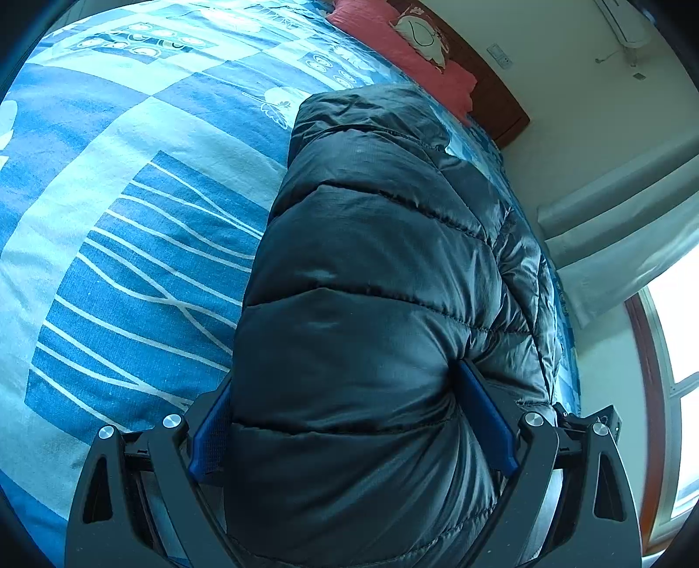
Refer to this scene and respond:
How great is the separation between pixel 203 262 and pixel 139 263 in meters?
0.035

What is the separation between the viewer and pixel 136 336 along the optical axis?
0.087 metres

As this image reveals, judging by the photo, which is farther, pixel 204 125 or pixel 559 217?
pixel 559 217

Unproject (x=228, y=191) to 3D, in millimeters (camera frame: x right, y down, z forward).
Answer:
(-75, -61, 142)

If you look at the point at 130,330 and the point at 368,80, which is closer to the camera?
the point at 130,330

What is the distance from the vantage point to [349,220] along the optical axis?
0.093 m

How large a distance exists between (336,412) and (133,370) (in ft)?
0.289

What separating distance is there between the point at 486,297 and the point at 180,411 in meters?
0.149

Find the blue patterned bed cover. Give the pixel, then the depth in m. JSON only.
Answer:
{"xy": [131, 219], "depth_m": 0.097}

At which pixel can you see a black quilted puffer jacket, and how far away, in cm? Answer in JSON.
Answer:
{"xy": [371, 245], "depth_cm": 9.1}

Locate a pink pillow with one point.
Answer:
(411,57)

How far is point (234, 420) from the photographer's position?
0.265ft

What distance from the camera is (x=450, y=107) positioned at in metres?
0.898

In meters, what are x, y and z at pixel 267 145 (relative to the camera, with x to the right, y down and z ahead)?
(-0.062, -0.107, 0.169)

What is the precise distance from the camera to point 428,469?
0.077 meters

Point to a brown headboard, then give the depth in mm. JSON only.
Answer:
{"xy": [498, 101], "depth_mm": 1096}

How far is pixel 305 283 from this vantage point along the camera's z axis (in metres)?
0.085

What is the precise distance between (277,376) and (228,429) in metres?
0.031

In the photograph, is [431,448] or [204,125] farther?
[204,125]

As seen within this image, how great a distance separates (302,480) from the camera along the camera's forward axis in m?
0.064

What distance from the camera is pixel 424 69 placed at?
80.1 cm
